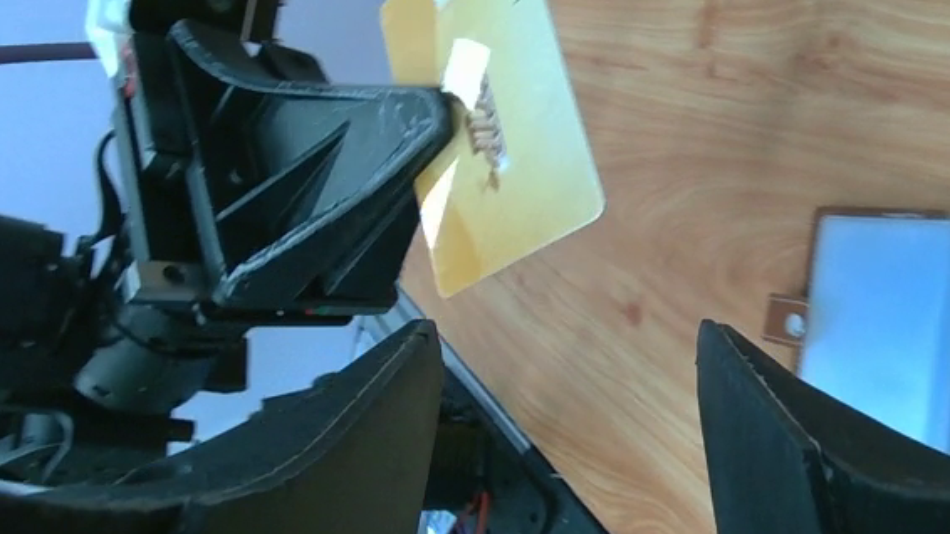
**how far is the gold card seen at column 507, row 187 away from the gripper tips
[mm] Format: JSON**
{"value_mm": 37}

